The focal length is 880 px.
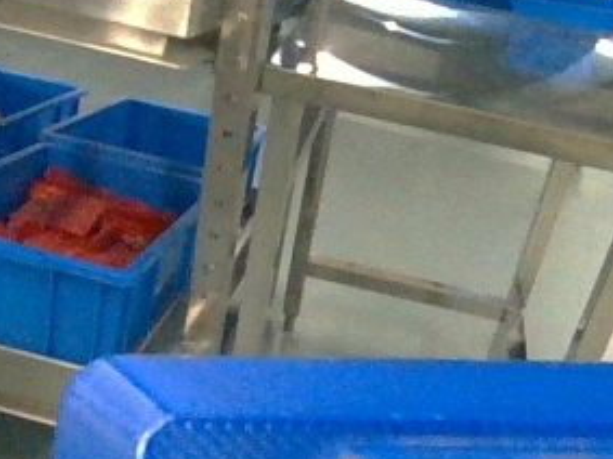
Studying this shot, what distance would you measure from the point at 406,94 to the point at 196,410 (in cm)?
104.8

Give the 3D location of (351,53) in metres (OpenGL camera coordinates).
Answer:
(0.061, 0.242, -1.216)

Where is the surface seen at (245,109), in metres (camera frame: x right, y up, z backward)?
(-0.076, 0.148, -1.091)

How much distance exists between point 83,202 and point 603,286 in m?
0.856

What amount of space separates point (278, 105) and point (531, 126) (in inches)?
12.46

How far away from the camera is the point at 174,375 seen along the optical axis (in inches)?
3.08

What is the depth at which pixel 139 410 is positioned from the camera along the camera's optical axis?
74 millimetres

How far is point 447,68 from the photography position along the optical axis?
1.241 metres

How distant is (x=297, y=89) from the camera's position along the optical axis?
1108mm

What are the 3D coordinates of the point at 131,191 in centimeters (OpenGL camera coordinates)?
(-31.6, 6.7, -157.3)

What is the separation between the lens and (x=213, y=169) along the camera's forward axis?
113.2 cm

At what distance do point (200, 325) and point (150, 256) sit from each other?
141 millimetres

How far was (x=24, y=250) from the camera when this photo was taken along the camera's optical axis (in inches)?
44.29

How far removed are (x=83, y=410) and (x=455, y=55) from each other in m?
1.284

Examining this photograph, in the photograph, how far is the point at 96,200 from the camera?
1.519 meters

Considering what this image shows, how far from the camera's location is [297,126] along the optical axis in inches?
45.18

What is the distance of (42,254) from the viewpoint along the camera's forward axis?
1121 millimetres

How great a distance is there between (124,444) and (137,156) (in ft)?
5.071
